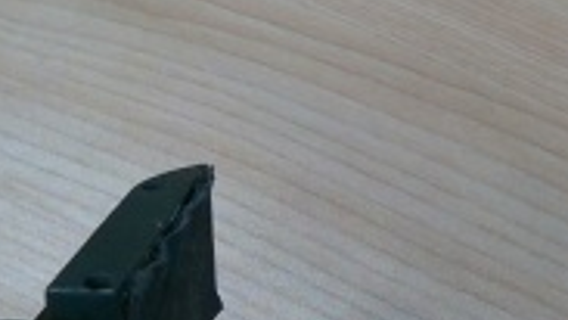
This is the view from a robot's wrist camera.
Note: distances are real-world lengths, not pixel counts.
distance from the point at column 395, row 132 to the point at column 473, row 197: 1.0 inches
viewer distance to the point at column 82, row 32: 7.6 inches
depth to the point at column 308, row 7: 7.7 inches
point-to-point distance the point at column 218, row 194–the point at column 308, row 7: 2.6 inches
